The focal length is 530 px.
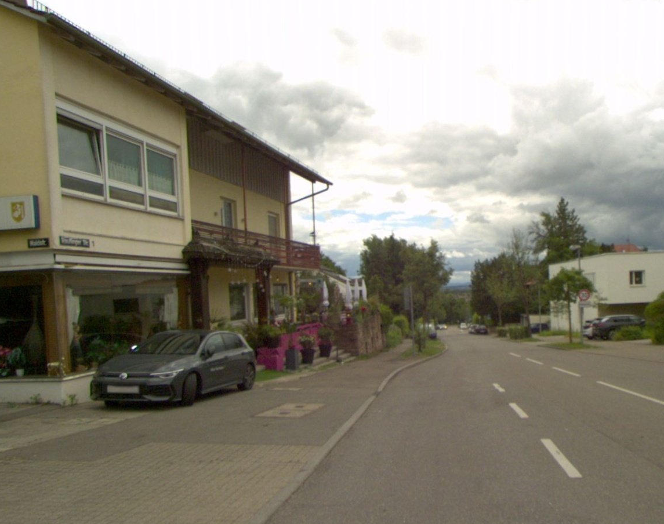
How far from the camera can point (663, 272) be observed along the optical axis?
4428cm

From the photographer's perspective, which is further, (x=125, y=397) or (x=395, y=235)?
(x=395, y=235)

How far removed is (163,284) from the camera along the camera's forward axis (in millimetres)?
14276

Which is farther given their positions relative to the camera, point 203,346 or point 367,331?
point 367,331

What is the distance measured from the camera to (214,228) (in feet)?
62.4

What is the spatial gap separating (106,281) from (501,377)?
9632 millimetres

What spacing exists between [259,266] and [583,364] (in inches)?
430

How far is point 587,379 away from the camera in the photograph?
11596 millimetres

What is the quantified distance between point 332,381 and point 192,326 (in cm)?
508

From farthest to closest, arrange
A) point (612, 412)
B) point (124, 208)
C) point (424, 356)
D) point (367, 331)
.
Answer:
1. point (367, 331)
2. point (424, 356)
3. point (124, 208)
4. point (612, 412)

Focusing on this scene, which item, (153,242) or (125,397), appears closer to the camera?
(125,397)

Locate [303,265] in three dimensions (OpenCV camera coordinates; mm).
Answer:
(-1007, 208, 23232)

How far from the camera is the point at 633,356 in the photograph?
706 inches

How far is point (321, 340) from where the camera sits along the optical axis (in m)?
21.7

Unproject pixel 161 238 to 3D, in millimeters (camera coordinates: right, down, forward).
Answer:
(-4020, -502, 13904)

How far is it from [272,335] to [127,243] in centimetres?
632

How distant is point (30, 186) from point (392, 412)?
7826 millimetres

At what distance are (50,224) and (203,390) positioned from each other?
4147 mm

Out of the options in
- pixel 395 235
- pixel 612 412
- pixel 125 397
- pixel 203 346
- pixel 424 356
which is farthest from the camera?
pixel 395 235

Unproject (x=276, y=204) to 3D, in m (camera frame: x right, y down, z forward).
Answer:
(-2.15, -2.42, 23.97)

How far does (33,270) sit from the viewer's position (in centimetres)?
1088

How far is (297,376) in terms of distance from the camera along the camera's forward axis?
17.3 m

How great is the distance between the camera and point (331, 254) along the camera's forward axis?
7519 cm
